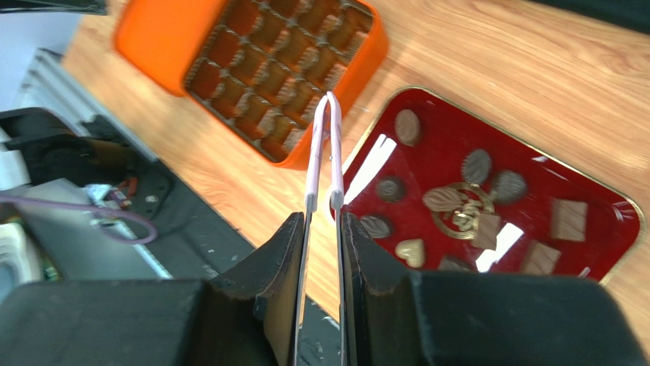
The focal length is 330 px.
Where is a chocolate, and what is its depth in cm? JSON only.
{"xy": [570, 210], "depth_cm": 27.6}
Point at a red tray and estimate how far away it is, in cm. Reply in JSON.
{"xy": [427, 163], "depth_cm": 33.5}
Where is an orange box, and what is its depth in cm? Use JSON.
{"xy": [251, 56], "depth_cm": 38.3}
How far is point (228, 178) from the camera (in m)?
0.428
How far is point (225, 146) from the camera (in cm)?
43.2
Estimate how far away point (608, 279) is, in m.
0.271
